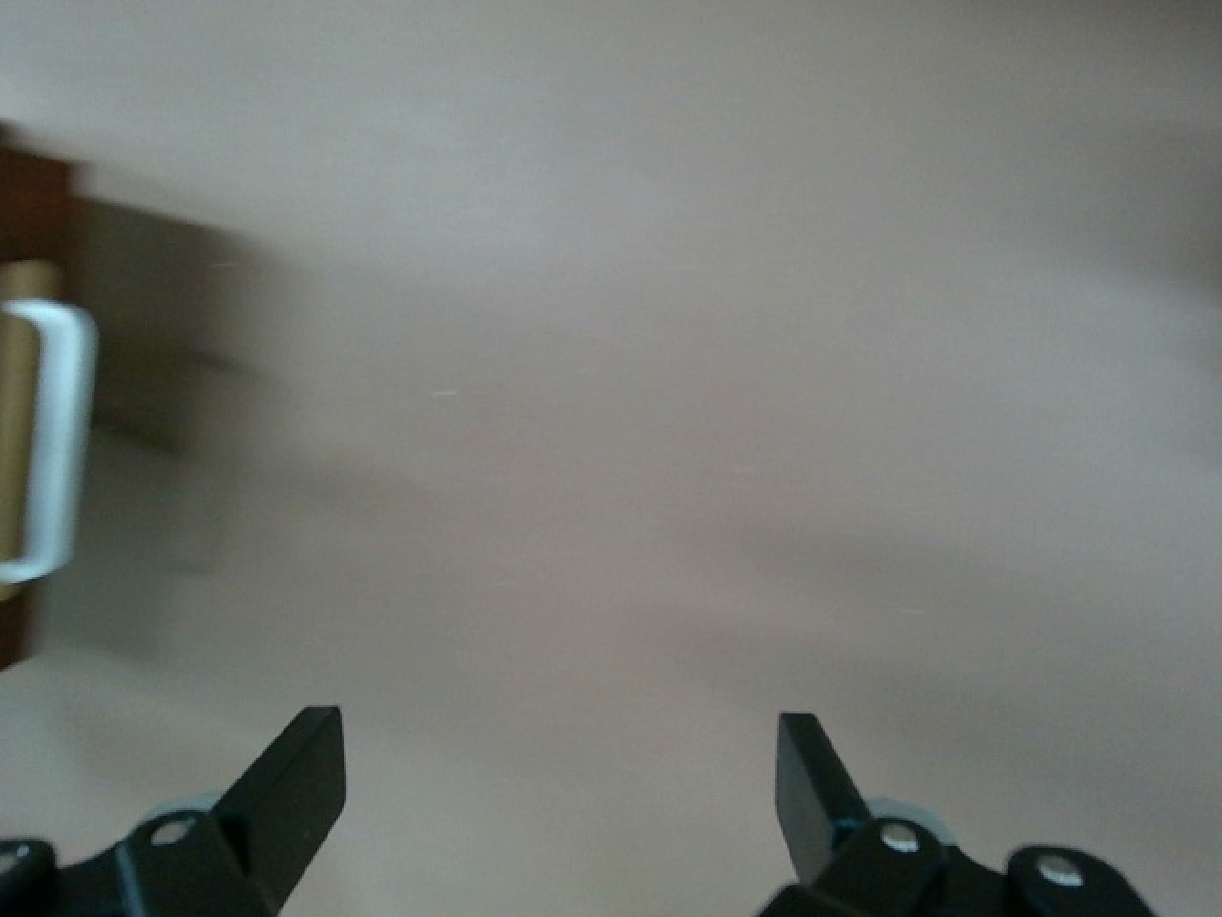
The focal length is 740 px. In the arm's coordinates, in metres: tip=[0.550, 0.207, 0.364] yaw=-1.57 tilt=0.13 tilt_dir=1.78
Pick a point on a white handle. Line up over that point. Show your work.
White handle: pixel (65, 329)
Where the gripper would land: (663, 471)
Offset right in the image ≈ -0.325 m
Offset up in the image ≈ 0.101 m
Image right, in the arm's axes = (cos(yaw), sin(yaw)) = (cos(-1.57), sin(-1.57)) = (0.001, -1.000)
Image up, in the arm's axes = (-sin(yaw), cos(yaw)) = (1.000, 0.001)
Move = offset right × image right + offset up × image up = -0.325 × (0.001, -1.000) + 0.101 × (1.000, 0.001) = (0.101, 0.325) m
New position = tip + move = (0.550, 0.207) + (0.101, 0.325) = (0.651, 0.532) m
Length of the move = √(0.101² + 0.325²) = 0.340 m
Lined up to begin with (within 0.02 m)? 0.340 ≥ 0.02, so no
